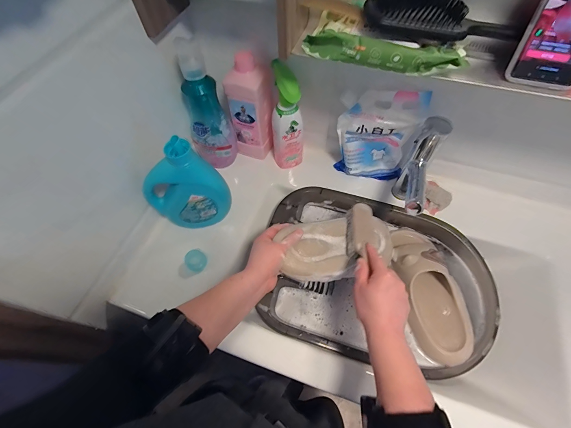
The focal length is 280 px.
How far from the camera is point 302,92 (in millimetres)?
687

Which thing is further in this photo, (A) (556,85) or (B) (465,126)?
(B) (465,126)

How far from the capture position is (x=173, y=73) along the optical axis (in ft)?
1.776

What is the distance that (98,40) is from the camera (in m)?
0.400

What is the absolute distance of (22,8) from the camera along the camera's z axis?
0.294 m

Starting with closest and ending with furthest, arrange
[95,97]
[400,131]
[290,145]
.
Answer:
1. [95,97]
2. [400,131]
3. [290,145]

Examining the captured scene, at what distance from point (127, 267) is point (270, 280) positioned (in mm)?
318

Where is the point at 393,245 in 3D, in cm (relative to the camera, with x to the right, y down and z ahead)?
(23.1, 6.6, 60.2)

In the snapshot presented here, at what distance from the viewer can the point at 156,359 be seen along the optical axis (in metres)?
0.315

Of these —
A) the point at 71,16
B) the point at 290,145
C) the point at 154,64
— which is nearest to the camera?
the point at 71,16

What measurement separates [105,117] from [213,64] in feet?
1.014

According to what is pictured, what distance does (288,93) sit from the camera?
0.532m

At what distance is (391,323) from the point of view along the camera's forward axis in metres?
0.377

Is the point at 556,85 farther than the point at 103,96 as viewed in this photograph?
No

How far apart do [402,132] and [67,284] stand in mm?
669

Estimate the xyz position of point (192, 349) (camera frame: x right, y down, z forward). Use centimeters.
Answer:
(-11.6, 16.9, 35.0)

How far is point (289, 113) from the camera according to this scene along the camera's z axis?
0.579 metres

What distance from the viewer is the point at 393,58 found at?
1.190 feet

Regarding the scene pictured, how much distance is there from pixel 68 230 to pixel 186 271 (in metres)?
0.211

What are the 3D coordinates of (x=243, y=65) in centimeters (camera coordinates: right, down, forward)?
(-8.2, -28.9, 54.9)

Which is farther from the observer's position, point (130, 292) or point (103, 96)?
point (130, 292)

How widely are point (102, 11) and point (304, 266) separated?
1.588 ft

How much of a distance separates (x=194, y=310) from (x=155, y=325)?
0.165 feet
